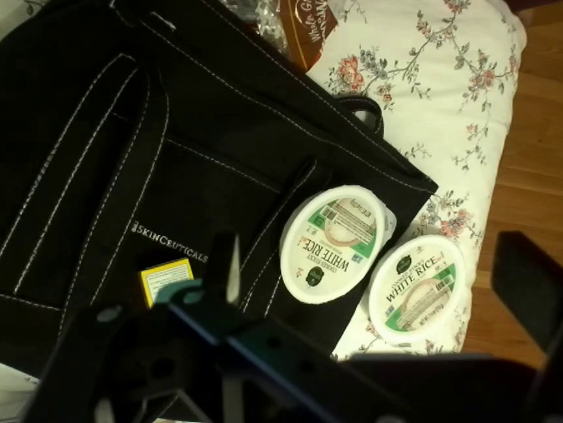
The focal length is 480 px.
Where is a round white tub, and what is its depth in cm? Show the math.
Location: (332, 247)
Edge pixels: (297, 298), (363, 187)
Size in pixels = sqrt((363 - 297)**2 + (298 - 187)**2) = 129 px
True size ~ 13.5 cm
Depth = focal length * true size / size in pixels = 480 * 13.5 / 129 = 50.2 cm
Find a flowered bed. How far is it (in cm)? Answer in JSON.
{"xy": [433, 78], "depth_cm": 52.9}
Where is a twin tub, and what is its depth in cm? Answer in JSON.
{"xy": [416, 289], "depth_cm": 55.4}
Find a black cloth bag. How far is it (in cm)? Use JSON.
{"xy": [215, 194], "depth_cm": 48.1}
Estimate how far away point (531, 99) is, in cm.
134.3
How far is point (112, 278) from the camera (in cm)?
45.8
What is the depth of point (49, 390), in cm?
8.4
